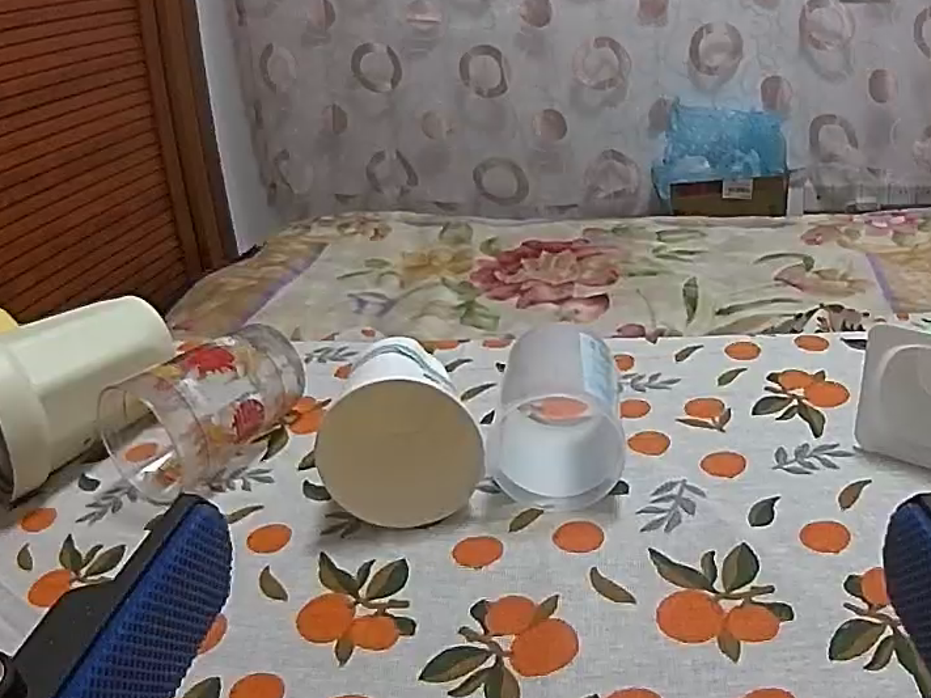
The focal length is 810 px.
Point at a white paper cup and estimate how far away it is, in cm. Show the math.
Position in the image: (398, 447)
Opposite edges: (334, 399), (478, 482)
Apparent size = √((478 − 334)² + (482 − 399)²) = 166 px
Actual size ≈ 7.1 cm
Depth = focal length × actual size / apparent size = 810 × 7.1 / 166 = 34.6 cm
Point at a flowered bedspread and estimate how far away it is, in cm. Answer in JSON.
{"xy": [419, 275], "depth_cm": 140.6}
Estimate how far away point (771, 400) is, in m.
0.412
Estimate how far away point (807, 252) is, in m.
1.371
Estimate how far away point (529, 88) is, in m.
2.235
